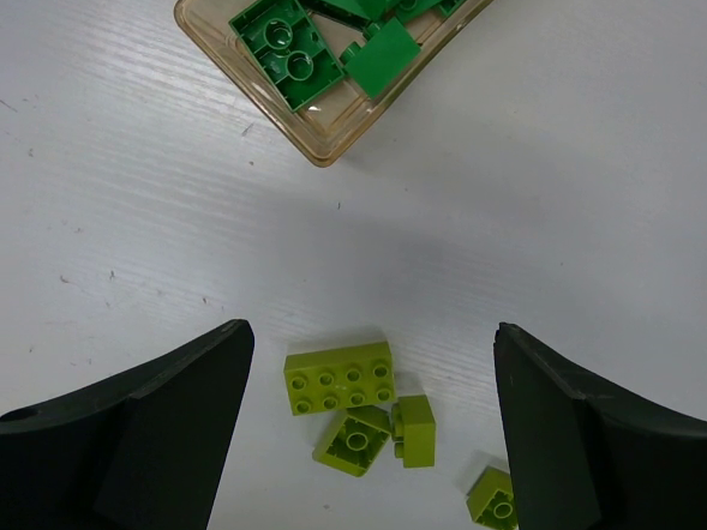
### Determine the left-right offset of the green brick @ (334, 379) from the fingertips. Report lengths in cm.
2.3 centimeters left.

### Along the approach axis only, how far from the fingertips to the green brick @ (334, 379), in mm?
47 millimeters.

